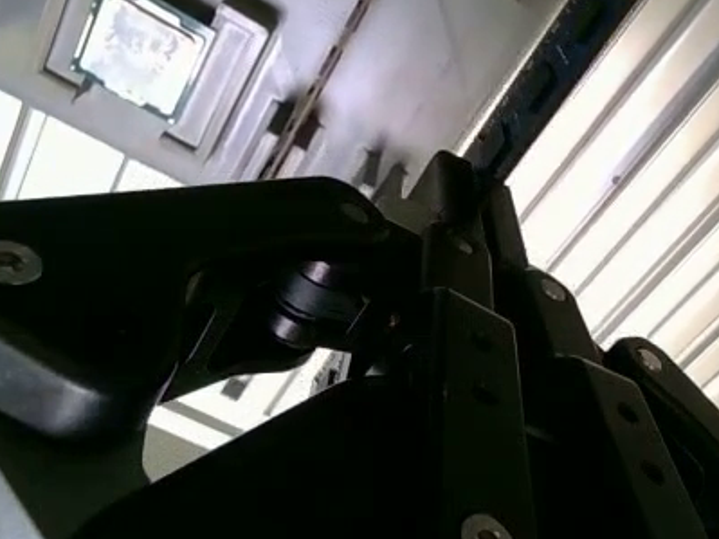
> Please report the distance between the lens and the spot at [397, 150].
25.5 cm
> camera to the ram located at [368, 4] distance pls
22.8 cm
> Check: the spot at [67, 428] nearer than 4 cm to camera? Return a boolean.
false
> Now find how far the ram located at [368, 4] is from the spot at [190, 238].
16.1 cm
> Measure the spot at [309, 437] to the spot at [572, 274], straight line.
22.4 cm
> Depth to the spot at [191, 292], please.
8.9 cm
